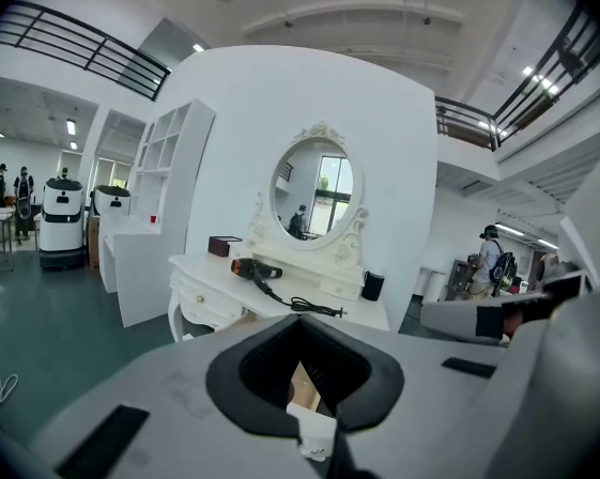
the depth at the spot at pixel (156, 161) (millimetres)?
Roughly 1188 millimetres
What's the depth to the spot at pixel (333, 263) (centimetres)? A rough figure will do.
Roughly 78 centimetres
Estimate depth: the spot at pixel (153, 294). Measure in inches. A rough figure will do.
Roughly 40 inches
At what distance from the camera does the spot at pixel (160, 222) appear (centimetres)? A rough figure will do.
Roughly 101 centimetres
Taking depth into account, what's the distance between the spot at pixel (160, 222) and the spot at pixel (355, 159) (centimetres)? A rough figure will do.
Roughly 140 centimetres
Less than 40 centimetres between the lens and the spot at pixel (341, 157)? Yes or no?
No
